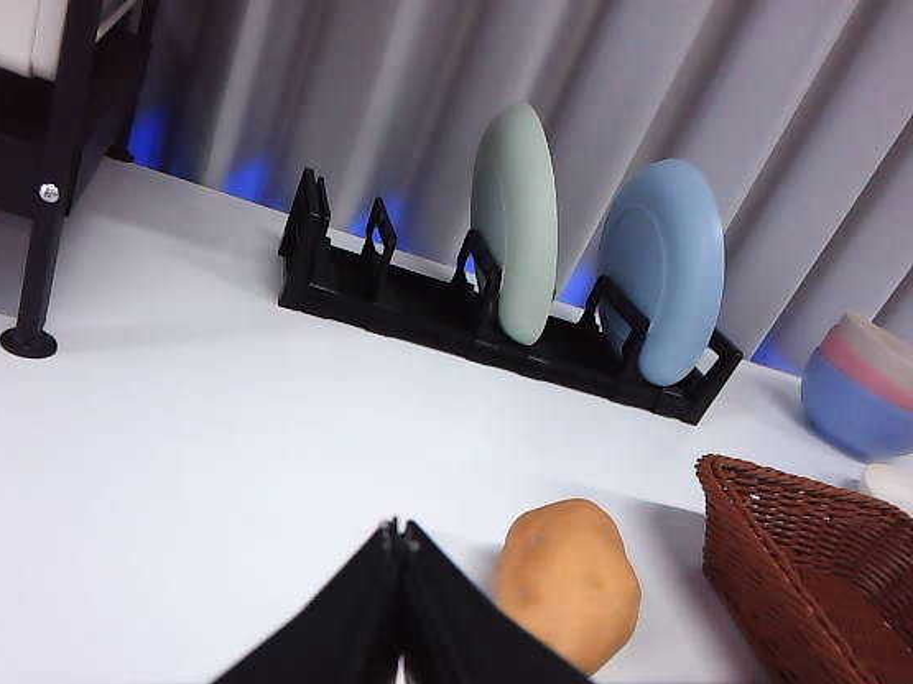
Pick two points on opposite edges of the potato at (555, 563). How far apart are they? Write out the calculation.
Real size ≈ 6.8 cm
Opposite edges: (510, 529), (635, 622)
Size in pixels = √((635 − 510)² + (622 − 529)²) = 156 px
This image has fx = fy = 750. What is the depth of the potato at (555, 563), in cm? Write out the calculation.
Depth = focal length × real size / size in pixels = 750 × 6.8 / 156 = 32.7 cm
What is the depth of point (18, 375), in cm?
39.0
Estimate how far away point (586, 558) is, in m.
0.32
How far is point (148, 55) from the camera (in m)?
0.71
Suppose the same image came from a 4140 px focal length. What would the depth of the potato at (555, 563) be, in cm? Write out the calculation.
Depth = focal length × real size / size in pixels = 4140 × 6.8 / 156 = 180.5 cm
